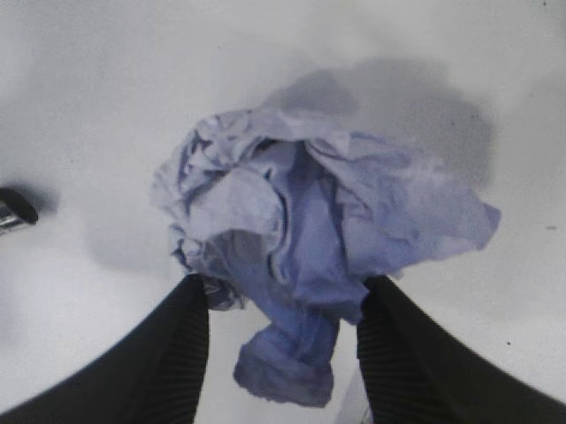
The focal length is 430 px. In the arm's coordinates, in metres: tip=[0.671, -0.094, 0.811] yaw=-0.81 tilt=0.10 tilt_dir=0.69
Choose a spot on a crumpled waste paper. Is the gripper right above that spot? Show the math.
Crumpled waste paper: at (301, 213)
Going straight down, the gripper lands at: (280, 286)
Gap right in the picture ≈ 0.004 m
Gap up in the picture ≈ 0.029 m
Picture right, in the arm's axes = (cos(yaw), sin(yaw)) = (cos(-0.81), sin(-0.81)) = (0.689, -0.724)
Picture up, in the arm's axes = (-sin(yaw), cos(yaw)) = (0.724, 0.689)
Move = gap right × picture right + gap up × picture up = 0.004 × (0.689, -0.724) + 0.029 × (0.724, 0.689) = (0.024, 0.017) m
Goal = tip + move = (0.671, -0.094) + (0.024, 0.017) = (0.695, -0.077) m
Length of the move = √(0.024² + 0.017²) = 0.029 m
Lined up (within 0.02 m)? 0.029 ≥ 0.02, so no
